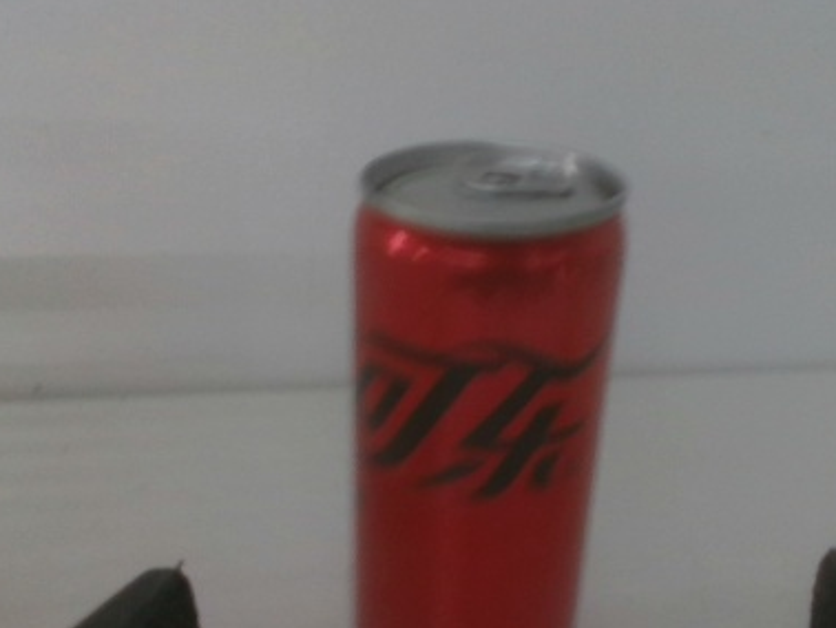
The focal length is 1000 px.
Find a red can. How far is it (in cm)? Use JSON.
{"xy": [487, 246], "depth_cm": 18.3}
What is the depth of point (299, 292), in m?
0.42
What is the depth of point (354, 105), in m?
0.38
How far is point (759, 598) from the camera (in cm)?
33.3
